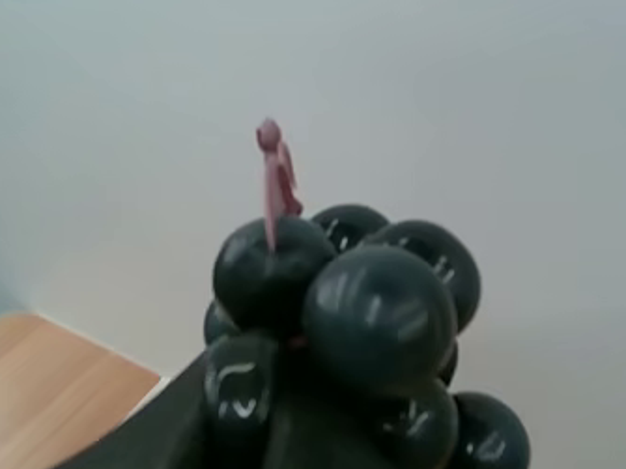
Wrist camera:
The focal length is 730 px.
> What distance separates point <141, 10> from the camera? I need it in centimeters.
43.0 cm.
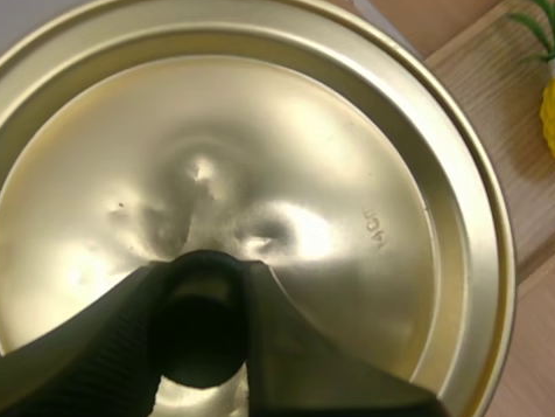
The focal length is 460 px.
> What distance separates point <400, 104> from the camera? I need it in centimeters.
14.7 cm.
